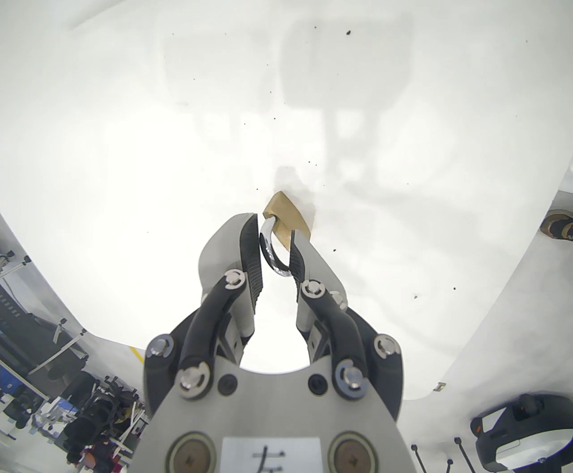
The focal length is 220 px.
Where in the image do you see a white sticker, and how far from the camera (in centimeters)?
(271,454), 4.9 centimeters

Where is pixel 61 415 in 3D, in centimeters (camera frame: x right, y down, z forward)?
(-408.0, 334.1, 349.7)

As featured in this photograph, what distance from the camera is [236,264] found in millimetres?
91

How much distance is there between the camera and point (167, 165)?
17.2 centimetres

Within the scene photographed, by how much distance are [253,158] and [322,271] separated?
0.331ft

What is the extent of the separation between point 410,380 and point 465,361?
1464mm

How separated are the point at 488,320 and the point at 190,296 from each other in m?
1.47

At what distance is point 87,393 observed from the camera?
3.69 m

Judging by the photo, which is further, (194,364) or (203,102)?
(203,102)

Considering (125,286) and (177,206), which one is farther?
(125,286)

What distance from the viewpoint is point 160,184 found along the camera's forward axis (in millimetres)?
184

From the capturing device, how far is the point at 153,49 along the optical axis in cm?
12.9

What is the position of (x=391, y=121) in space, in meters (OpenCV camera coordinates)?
(0.069, -0.071, 0.128)

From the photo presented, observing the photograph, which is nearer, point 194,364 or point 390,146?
point 194,364

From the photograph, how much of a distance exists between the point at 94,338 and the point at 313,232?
3.65m

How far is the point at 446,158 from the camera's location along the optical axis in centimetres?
13.3

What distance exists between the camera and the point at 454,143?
0.13 meters

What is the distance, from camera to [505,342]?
3.529 feet
